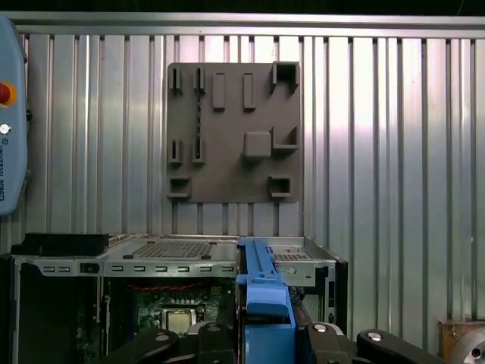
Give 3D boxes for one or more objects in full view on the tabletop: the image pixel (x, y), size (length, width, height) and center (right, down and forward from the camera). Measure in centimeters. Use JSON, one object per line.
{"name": "gray plastic fixture board", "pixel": [234, 133], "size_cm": [21.2, 20.3, 14.5], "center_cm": [-1.2, -7.8, 40.1]}

